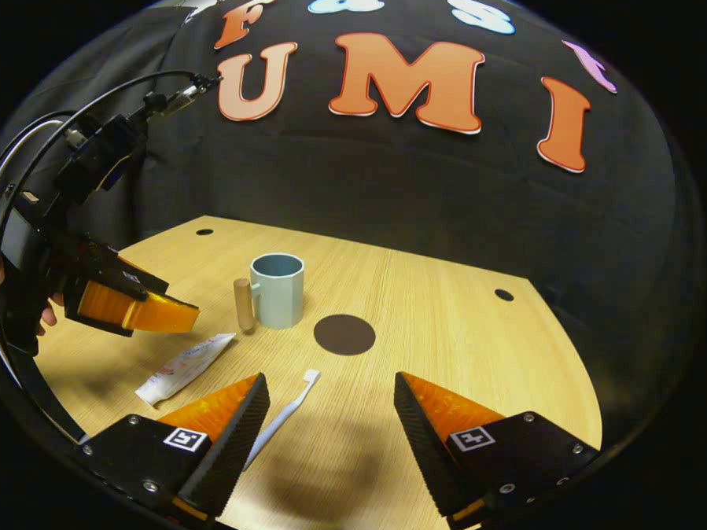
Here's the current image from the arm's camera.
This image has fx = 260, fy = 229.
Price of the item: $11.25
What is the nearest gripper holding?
It isn't holding anything.

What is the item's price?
$11.25

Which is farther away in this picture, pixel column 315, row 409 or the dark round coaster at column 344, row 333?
The dark round coaster at column 344, row 333

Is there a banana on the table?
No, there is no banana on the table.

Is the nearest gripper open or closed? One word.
Open

